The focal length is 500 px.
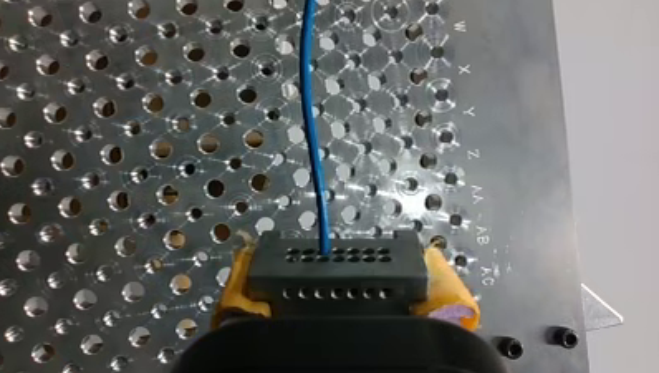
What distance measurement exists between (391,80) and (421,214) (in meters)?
0.065

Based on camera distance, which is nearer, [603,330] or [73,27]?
[73,27]

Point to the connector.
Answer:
[338,274]

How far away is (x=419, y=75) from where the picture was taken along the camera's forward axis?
237 mm

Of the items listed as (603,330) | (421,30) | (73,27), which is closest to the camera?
(73,27)

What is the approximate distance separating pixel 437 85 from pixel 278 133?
0.079 metres

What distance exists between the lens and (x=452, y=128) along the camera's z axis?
239 mm

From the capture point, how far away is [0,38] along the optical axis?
208 mm

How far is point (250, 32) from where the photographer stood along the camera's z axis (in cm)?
22.3

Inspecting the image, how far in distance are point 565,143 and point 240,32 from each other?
16.5 centimetres

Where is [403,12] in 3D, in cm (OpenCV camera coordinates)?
(3.4, -8.1, 23.4)

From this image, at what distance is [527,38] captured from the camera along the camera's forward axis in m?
0.244

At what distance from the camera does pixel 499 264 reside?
0.243 meters

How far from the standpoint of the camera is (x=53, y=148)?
0.695ft

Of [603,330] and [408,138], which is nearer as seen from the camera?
[408,138]

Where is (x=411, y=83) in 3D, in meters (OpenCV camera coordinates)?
(0.038, -0.048, 0.235)

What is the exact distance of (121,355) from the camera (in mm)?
217

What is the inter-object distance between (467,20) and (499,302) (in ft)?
0.448
